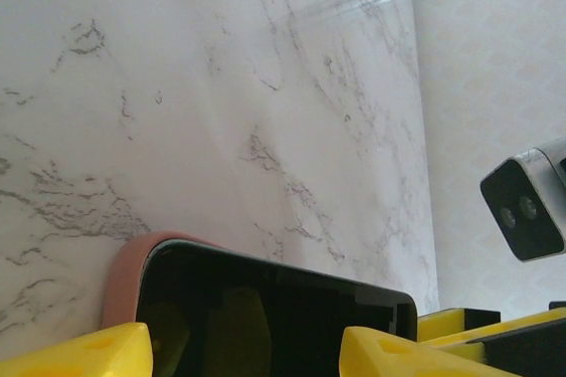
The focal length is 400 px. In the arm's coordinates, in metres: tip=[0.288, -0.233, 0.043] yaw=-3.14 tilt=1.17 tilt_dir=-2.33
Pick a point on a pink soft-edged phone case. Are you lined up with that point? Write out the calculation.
Pink soft-edged phone case: at (122, 285)
Where the gripper would land if lowered straight down: (186, 341)
Error right in the image ≈ -0.016 m
Error up in the image ≈ 0.014 m
Image right, in the arm's axes = (cos(yaw), sin(yaw)) = (cos(-3.14), sin(-3.14)) = (-1.000, -0.002)
Image up, in the arm's axes = (-sin(yaw), cos(yaw)) = (0.002, -1.000)
Move = error right · image right + error up · image up = -0.016 · (-1.000, -0.002) + 0.014 · (0.002, -1.000) = (0.016, -0.014) m
New position = tip + move = (0.288, -0.233) + (0.016, -0.014) = (0.304, -0.247) m
Length of the move = √(0.016² + (-0.014)²) = 0.021 m
Lined up (within 0.02 m)? 0.021 ≥ 0.02, so no
